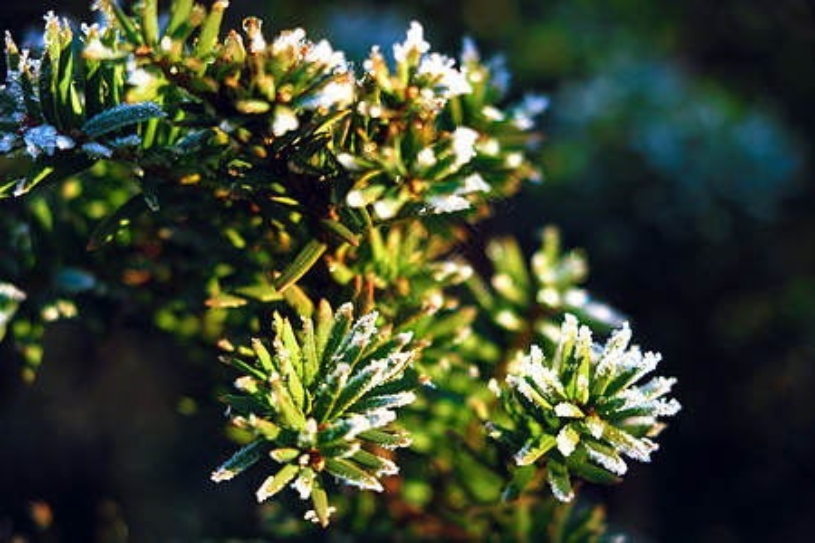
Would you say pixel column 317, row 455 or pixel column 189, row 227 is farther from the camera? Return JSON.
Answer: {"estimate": "pixel column 189, row 227"}
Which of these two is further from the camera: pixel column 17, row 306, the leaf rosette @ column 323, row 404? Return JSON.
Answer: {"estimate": "pixel column 17, row 306"}
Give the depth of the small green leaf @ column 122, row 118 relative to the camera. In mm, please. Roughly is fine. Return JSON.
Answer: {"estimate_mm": 202}
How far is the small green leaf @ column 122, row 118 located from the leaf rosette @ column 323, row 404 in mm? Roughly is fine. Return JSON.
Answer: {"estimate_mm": 78}
